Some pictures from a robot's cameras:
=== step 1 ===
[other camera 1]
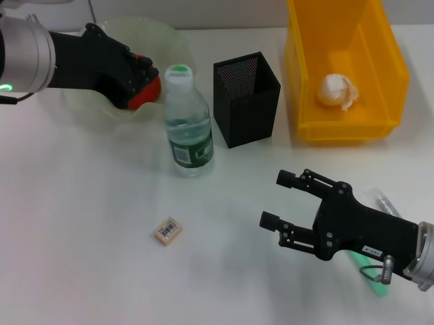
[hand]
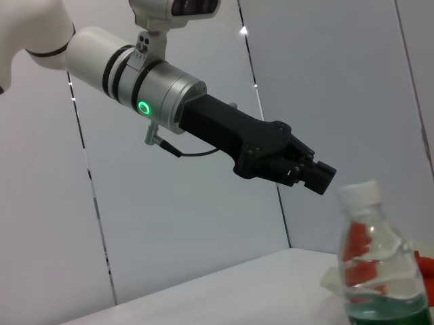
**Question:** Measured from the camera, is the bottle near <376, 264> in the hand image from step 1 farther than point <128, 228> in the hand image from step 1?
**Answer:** Nope

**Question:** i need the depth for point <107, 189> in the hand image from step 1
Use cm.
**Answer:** Approximately 83.3 cm

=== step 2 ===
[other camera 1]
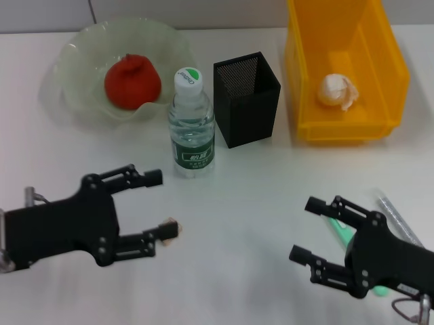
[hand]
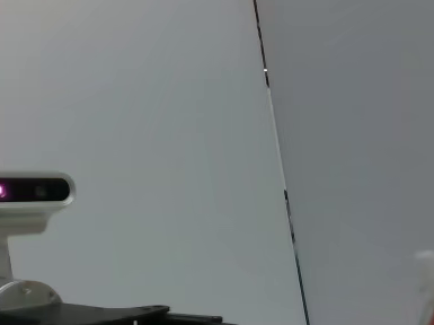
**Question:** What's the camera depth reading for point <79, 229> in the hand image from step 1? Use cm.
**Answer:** Approximately 80.7 cm

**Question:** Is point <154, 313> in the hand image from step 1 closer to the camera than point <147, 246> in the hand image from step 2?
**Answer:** Yep

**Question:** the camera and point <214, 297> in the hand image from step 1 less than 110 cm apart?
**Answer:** Yep

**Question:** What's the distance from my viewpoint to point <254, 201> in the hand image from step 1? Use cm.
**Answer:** Approximately 94.9 cm

